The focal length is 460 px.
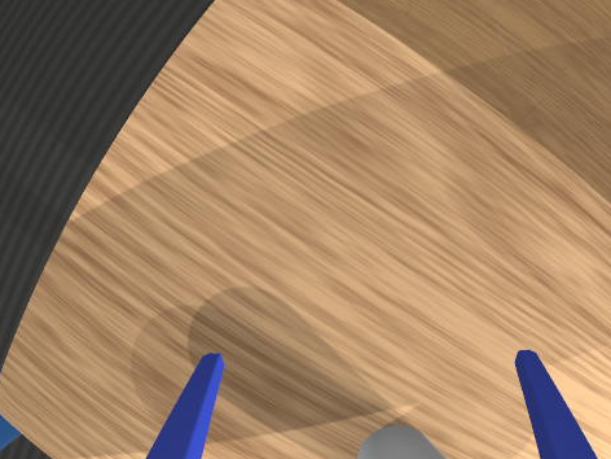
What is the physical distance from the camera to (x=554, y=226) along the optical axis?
0.280m

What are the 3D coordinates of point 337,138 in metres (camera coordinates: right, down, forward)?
(0.019, -0.057, 0.282)

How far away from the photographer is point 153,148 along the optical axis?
28.5 centimetres

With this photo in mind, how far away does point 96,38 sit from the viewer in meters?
1.102

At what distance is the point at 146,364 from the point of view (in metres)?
0.290

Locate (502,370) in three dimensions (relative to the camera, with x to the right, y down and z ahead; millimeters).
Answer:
(133, 98, 283)

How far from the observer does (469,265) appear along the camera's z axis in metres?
0.282

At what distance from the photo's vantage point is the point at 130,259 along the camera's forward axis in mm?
288

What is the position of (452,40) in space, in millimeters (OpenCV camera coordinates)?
(96, -127, 278)

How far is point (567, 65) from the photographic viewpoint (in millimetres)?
276

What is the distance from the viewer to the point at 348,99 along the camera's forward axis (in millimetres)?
281

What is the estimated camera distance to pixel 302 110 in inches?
11.10
